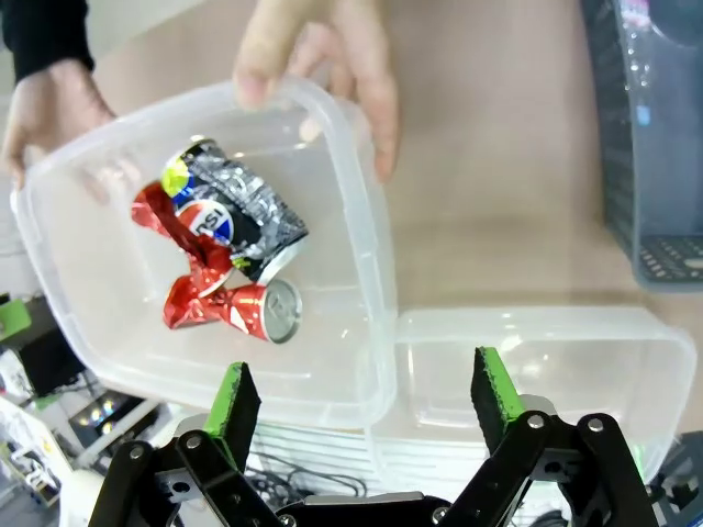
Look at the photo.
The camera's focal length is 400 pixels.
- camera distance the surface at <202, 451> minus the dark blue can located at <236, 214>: -16.9 centimetres
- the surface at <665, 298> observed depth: 33.6 centimetres
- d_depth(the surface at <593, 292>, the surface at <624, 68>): 16.6 centimetres
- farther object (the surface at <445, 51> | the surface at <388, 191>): the surface at <388, 191>
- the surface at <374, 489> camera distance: 75.8 centimetres
